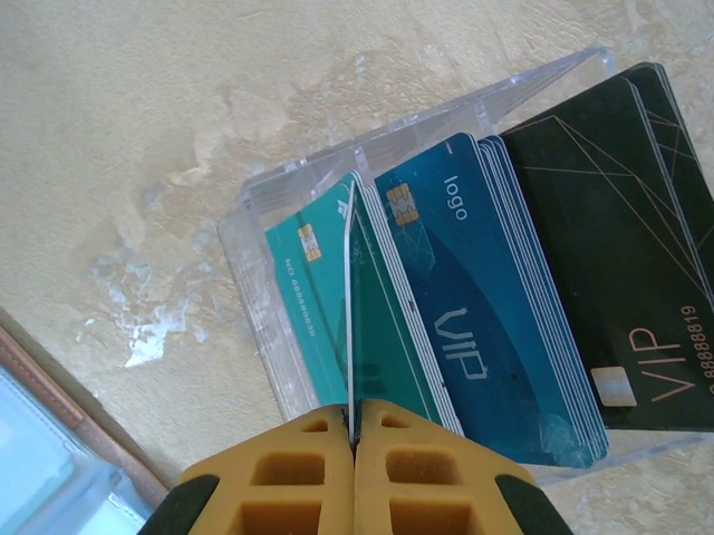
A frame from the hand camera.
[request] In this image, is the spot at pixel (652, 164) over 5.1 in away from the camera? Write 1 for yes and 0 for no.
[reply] 0
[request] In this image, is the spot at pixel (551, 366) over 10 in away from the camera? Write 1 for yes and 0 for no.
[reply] 0
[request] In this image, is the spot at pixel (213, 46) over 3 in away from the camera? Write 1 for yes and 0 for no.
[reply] 1
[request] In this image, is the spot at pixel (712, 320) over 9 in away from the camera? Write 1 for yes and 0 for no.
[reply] 0
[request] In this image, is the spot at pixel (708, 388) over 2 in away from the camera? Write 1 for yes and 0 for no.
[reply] 1
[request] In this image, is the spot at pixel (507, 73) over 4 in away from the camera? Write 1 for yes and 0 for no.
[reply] 1
